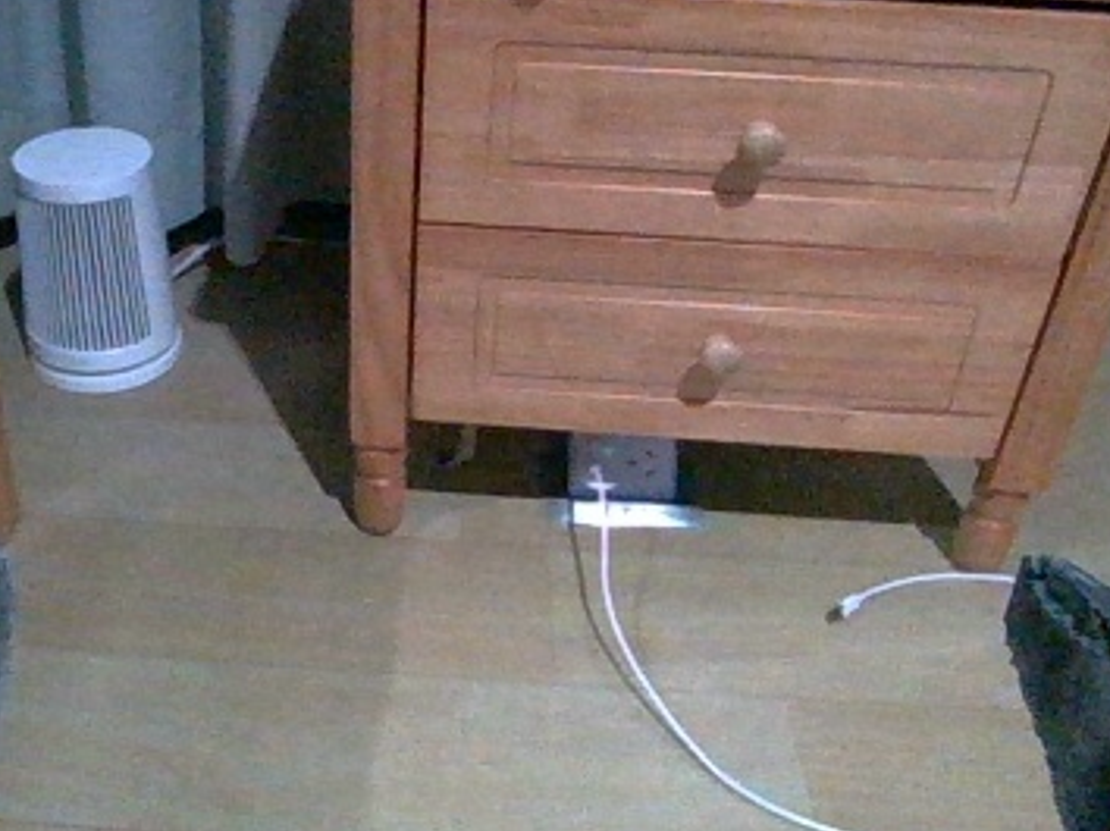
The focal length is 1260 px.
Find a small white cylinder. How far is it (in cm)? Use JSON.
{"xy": [101, 327], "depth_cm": 94.5}
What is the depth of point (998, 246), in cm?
71.6
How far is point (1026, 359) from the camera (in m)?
0.755
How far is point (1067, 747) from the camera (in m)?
0.092
